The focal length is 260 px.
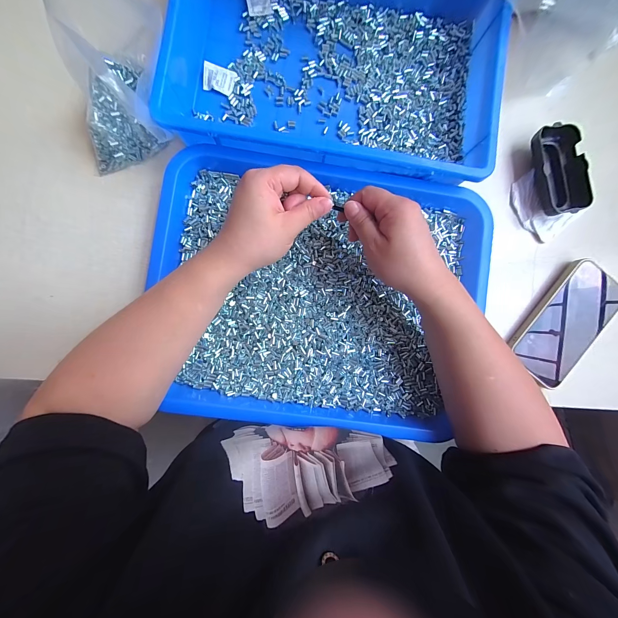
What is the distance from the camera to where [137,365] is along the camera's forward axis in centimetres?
21.8

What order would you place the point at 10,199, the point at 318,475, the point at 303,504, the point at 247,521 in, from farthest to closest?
1. the point at 10,199
2. the point at 318,475
3. the point at 303,504
4. the point at 247,521

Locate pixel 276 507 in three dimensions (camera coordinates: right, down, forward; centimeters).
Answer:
(-2.6, 15.7, 20.8)

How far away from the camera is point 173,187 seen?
0.29 metres

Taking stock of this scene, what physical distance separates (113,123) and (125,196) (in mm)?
77

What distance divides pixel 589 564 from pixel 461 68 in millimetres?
507

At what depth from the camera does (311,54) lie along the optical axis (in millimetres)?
337

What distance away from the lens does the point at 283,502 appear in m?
0.21

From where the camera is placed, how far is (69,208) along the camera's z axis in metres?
0.32

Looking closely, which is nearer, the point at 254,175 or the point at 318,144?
the point at 254,175

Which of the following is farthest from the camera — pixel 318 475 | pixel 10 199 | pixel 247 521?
pixel 10 199

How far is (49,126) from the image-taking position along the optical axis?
31.4 cm

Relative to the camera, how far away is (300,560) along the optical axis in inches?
6.54

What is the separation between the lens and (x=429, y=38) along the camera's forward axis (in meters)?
0.34

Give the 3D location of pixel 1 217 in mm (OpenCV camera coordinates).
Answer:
(-364, -108, 311)

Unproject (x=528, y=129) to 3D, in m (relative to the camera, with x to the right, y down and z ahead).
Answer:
(0.295, -0.241, 0.353)

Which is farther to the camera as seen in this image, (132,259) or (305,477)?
(132,259)

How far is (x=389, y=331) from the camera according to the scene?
31.5cm

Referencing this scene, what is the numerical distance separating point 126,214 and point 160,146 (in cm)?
9.3

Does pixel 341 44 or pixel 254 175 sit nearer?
pixel 254 175

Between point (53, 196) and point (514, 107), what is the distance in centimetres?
59.4

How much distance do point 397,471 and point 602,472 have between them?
1136 mm

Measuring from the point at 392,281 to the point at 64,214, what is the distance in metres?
0.39
